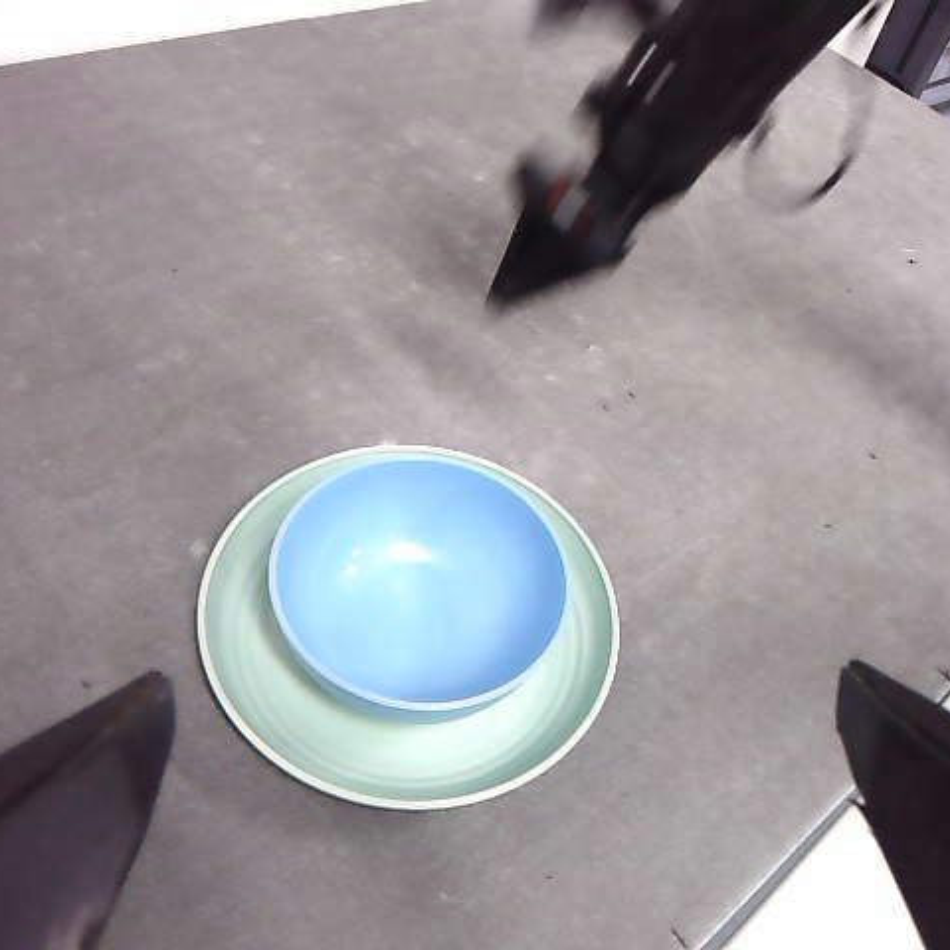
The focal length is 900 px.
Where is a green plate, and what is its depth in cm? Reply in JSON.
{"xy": [584, 638], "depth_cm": 45.6}
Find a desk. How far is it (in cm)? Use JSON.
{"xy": [97, 337], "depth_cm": 53.9}
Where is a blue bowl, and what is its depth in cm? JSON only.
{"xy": [420, 580], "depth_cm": 46.3}
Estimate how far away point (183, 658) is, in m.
0.420
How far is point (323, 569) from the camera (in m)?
0.452
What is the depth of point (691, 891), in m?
0.394
